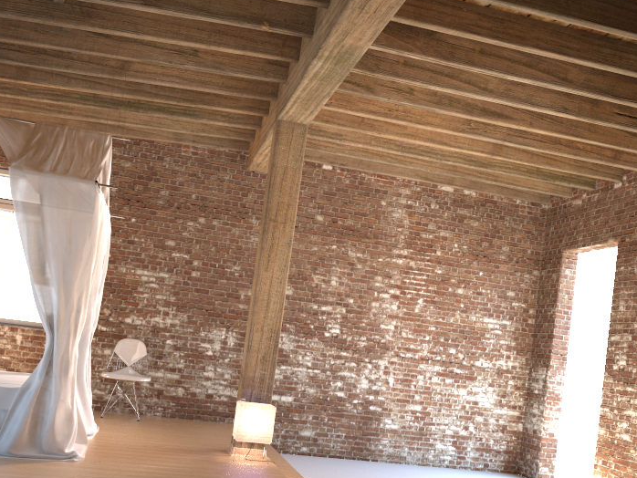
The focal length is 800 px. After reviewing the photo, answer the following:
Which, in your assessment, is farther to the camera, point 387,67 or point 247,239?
point 247,239

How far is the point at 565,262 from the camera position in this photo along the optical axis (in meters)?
10.3

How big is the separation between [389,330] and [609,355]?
9.21 feet

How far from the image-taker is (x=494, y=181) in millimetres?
10172

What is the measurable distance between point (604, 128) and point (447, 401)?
4230mm

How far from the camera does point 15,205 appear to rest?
626 centimetres

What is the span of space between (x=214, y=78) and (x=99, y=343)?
367cm

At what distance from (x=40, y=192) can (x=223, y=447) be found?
2.96m

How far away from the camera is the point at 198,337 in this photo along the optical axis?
9859 mm

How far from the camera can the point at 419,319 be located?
10.4 metres

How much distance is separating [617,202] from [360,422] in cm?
413

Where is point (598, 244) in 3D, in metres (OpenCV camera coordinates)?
(3.35, 0.06, 9.50)

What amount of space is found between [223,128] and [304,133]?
213cm

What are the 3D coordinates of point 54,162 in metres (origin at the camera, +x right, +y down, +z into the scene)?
(-2.07, -0.59, 6.52)

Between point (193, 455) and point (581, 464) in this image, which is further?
point (581, 464)

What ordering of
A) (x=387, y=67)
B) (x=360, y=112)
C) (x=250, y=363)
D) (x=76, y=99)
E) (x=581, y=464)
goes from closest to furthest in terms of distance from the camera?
(x=387, y=67) → (x=250, y=363) → (x=360, y=112) → (x=76, y=99) → (x=581, y=464)

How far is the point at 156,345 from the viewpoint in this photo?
9.75 metres

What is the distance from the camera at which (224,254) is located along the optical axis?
1003 cm

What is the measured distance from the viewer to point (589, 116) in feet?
23.8

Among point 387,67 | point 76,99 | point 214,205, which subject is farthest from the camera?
point 214,205

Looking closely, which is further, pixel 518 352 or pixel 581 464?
pixel 581 464

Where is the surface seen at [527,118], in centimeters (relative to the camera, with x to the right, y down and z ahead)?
(200, -116, 776)

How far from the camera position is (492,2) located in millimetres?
5255
